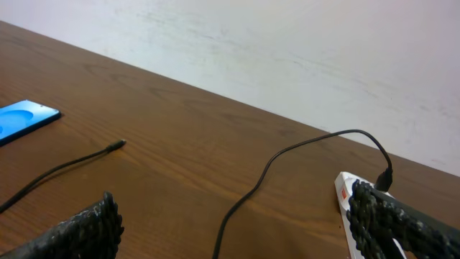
Input: Report the distance the phone lies ahead of the fingertips along the gripper's heading.
A: 17.8cm
B: 11.9cm
C: 26.4cm
Output: C
Input: Measure the sideways offset of the phone from the jaws.
A: left: 31.9cm
B: right: 31.9cm
Output: A
